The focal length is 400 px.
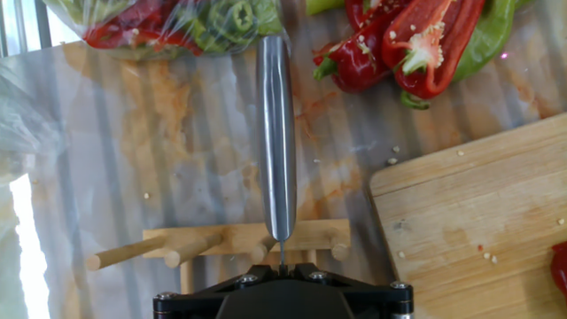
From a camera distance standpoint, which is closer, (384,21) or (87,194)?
(384,21)

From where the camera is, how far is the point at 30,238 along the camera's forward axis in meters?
0.331

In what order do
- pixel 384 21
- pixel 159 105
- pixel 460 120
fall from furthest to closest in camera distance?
pixel 159 105 > pixel 460 120 > pixel 384 21

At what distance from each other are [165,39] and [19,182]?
0.578 feet

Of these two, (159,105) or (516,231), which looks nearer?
(516,231)

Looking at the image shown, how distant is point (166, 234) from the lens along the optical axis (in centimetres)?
30.8

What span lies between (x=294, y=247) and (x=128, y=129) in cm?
17.0

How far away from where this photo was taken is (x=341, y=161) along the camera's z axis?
12.43 inches

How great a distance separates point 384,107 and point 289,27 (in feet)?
0.335

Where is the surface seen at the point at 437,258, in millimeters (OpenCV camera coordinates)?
(107, 67, 287)

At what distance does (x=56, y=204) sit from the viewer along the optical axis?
1.089 feet

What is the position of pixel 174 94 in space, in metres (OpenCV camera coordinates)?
(-0.094, -0.059, 0.332)

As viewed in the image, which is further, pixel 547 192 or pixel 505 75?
pixel 505 75

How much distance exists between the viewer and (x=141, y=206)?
326 mm

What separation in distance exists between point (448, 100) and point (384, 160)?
0.068 m

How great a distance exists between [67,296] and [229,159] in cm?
17.2

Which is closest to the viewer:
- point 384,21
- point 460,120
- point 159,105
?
point 384,21

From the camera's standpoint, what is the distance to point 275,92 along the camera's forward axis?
16.0cm

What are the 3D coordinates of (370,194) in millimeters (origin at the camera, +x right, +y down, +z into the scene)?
(62, 22, 298)

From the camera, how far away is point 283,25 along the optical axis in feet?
1.077

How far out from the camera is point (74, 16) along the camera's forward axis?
11.12 inches

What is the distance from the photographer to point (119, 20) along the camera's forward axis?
0.940 ft

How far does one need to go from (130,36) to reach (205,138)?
0.093 meters
